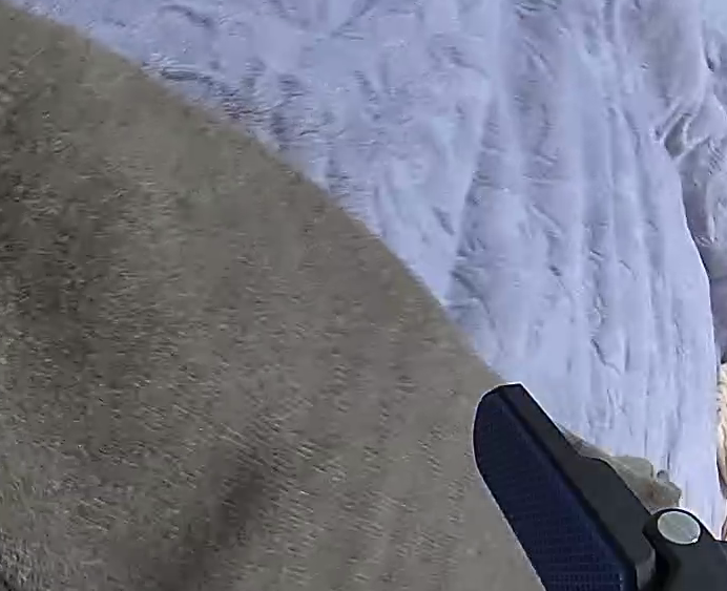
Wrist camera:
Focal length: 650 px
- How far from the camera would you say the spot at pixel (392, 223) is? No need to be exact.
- About 167 mm.
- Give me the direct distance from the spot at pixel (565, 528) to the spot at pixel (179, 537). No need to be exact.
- About 68 mm.
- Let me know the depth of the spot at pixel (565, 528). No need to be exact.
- About 87 mm.
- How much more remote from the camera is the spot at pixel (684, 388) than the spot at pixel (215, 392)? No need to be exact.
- About 375 mm.
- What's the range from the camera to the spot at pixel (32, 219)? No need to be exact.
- About 89 mm.
